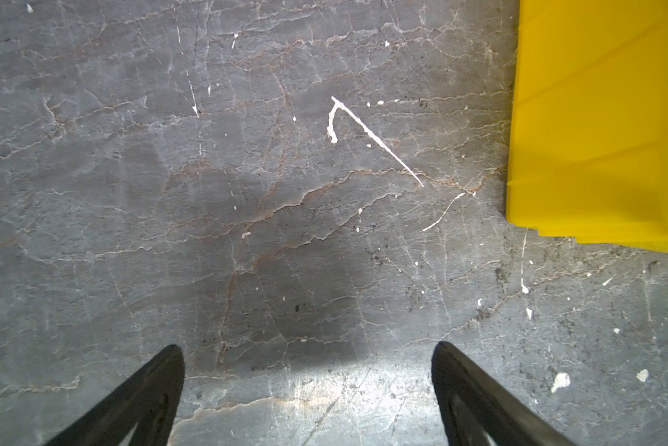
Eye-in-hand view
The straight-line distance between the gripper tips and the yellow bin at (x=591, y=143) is 14.5 cm.
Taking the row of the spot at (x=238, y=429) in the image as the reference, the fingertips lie above it.
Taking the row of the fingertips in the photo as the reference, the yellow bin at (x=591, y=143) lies above it.
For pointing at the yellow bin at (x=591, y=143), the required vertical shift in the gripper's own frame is up.
